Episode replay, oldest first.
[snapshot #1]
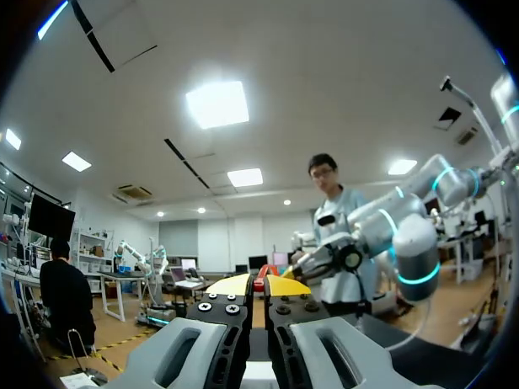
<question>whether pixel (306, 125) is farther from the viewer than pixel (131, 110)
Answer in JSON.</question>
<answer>{"value": true}</answer>
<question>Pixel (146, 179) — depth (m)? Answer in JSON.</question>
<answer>{"value_m": 3.01}</answer>
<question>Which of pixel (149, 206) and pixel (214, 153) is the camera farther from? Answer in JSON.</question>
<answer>{"value": "pixel (149, 206)"}</answer>
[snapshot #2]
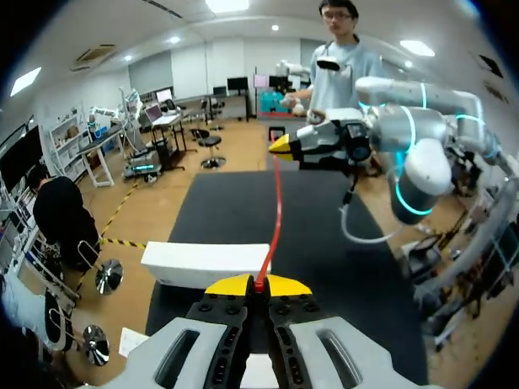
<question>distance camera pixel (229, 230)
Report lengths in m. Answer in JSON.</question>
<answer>{"value_m": 0.52}</answer>
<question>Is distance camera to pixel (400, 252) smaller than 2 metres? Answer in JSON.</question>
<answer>{"value": true}</answer>
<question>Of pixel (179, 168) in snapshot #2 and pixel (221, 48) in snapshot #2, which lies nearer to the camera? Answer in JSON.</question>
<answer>{"value": "pixel (179, 168) in snapshot #2"}</answer>
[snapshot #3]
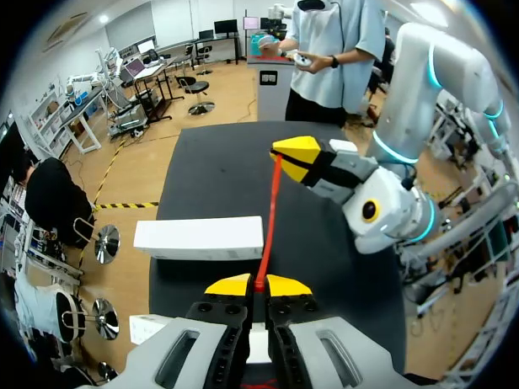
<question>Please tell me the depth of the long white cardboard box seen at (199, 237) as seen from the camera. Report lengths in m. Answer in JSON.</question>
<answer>{"value_m": 0.32}</answer>
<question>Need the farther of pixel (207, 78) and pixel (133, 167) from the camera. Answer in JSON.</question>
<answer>{"value": "pixel (207, 78)"}</answer>
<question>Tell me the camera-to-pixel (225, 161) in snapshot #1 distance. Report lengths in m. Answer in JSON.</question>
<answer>{"value_m": 2.82}</answer>
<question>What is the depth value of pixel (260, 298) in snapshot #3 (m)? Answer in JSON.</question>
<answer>{"value_m": 0.35}</answer>
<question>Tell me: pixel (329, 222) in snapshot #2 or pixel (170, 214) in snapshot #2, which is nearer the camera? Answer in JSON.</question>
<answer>{"value": "pixel (329, 222) in snapshot #2"}</answer>
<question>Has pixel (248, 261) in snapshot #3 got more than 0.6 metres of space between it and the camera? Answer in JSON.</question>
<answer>{"value": false}</answer>
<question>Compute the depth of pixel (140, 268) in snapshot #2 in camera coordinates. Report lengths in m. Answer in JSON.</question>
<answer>{"value_m": 1.18}</answer>
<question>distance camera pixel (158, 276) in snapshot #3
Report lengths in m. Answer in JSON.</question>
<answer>{"value_m": 0.37}</answer>
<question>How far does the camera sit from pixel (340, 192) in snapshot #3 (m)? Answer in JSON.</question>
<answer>{"value_m": 0.22}</answer>
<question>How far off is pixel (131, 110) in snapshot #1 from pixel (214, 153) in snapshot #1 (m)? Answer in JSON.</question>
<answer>{"value_m": 1.42}</answer>
